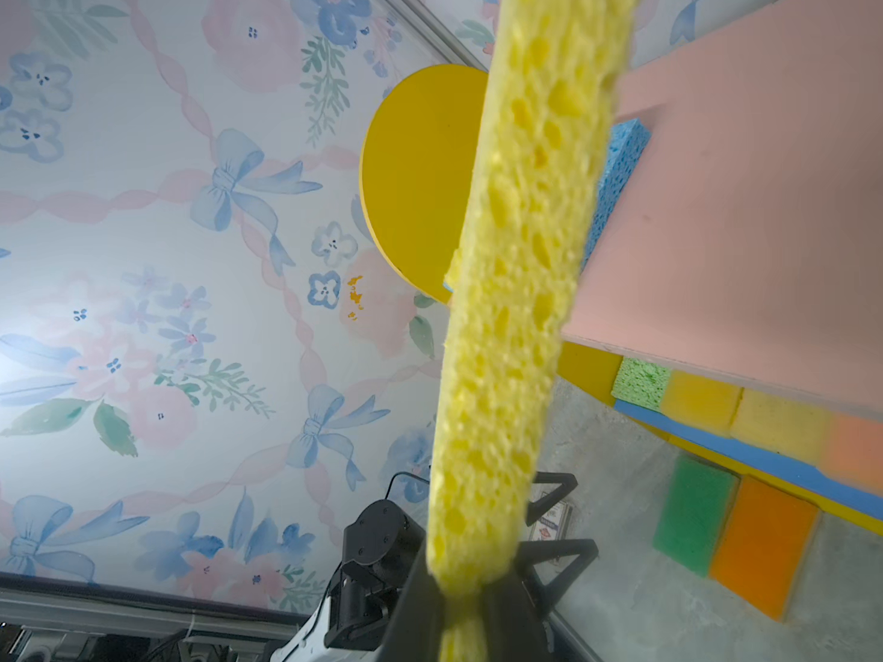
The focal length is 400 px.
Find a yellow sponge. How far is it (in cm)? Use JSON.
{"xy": [539, 77], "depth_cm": 5.4}
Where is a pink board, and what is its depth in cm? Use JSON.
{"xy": [832, 255], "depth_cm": 14.9}
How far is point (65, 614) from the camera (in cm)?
57.1
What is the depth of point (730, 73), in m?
0.225
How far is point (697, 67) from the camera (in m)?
0.248
